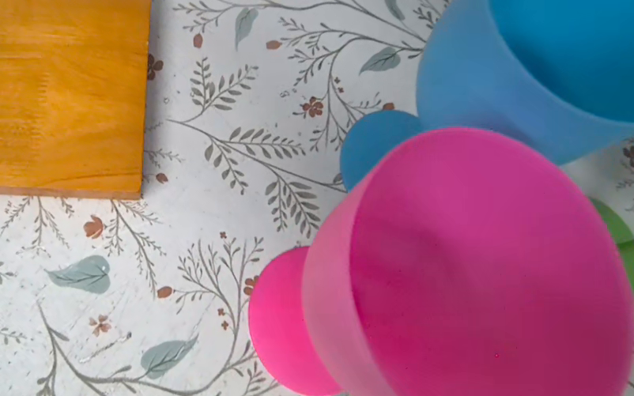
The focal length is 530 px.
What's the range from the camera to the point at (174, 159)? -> I'd say 31 cm.
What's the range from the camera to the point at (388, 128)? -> I'd say 36 cm.
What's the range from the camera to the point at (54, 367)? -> I'd say 26 cm.
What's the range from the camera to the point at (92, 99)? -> I'd say 28 cm.
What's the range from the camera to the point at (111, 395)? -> I'd say 27 cm.
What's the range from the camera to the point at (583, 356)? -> I'd say 17 cm.
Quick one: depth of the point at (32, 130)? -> Approximately 27 cm.
